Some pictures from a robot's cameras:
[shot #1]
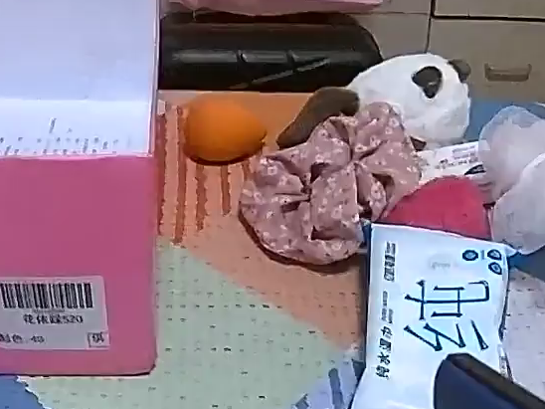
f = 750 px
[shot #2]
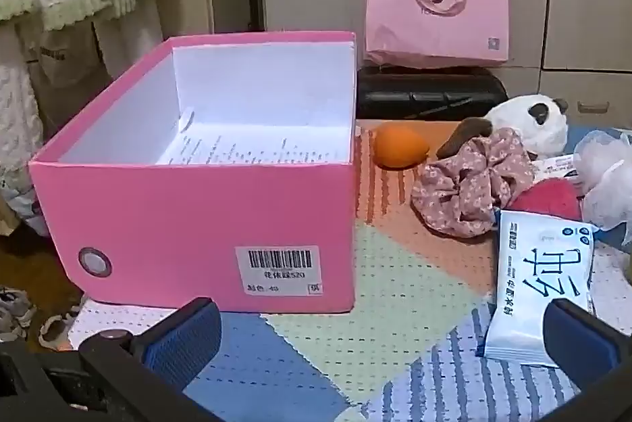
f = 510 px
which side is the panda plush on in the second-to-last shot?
Right
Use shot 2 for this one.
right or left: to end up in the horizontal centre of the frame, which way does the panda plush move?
Left
